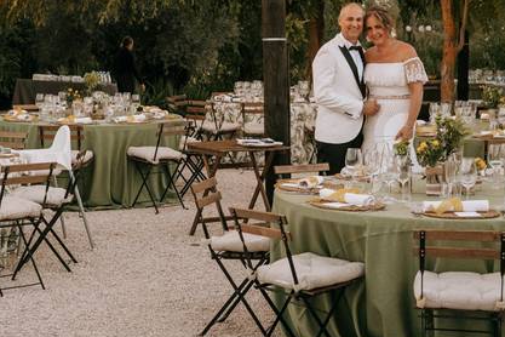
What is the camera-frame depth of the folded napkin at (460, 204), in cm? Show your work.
Edge pixels: (421, 205), (490, 205)
Physical span parallel to the image plane ≈ 33.3 cm
Span in pixels = 490 - 421 = 69 px
Focal length ≈ 1080 px
Depth = focal length * physical span / span in pixels = 1080 * 33.3 / 69 = 521.2 cm
